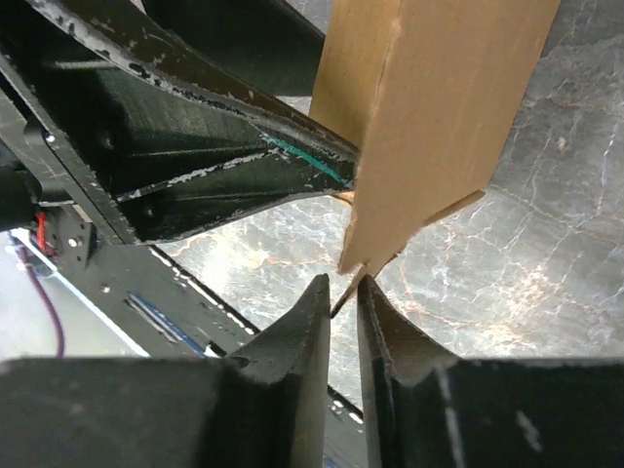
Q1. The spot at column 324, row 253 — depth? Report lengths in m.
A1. 0.285

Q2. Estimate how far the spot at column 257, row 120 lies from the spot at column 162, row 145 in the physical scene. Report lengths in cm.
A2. 2.9

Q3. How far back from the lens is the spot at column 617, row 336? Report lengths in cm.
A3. 20.0

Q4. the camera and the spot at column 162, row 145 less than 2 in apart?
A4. no

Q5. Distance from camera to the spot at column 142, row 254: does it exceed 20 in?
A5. no

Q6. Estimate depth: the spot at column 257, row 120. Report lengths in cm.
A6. 11.9

